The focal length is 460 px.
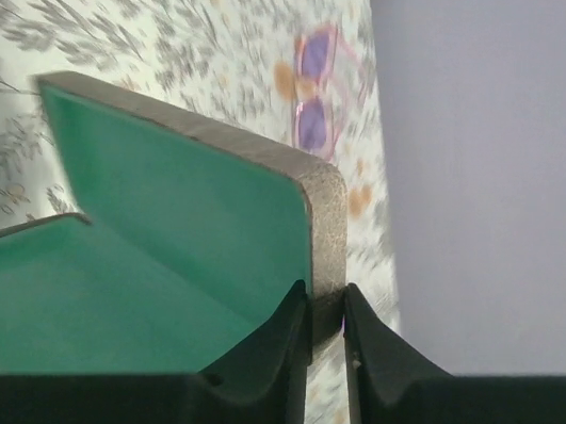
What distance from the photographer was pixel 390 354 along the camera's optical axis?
86mm

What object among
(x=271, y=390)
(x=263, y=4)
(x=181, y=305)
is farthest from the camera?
(x=263, y=4)

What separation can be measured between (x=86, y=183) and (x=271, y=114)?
236mm

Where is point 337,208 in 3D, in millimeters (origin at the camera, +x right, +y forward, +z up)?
(15, 122, 1)

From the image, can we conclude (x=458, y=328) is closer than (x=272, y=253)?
No

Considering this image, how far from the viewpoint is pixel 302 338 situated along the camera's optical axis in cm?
11.0

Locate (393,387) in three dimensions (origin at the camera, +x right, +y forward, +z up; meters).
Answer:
(0.017, 0.068, -0.027)

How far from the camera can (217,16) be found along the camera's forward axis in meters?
0.388

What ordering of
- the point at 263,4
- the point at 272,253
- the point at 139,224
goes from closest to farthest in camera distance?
the point at 272,253 → the point at 139,224 → the point at 263,4

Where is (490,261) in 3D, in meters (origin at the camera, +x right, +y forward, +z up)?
(0.307, 0.644, -0.073)

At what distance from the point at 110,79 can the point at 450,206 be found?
52.6 cm

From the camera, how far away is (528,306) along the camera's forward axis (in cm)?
61.7

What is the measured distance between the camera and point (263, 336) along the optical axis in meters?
0.099

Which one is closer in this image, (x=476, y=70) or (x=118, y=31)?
(x=118, y=31)

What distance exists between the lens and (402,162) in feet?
2.331

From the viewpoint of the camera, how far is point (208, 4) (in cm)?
38.0

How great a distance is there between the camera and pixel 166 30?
0.341m

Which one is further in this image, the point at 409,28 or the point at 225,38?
the point at 409,28

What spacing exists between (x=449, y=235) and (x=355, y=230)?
0.196m

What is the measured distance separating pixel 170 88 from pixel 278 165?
0.242 meters

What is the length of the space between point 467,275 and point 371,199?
19.9cm

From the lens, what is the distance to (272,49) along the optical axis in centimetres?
44.8

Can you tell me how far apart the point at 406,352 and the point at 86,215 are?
0.206 m
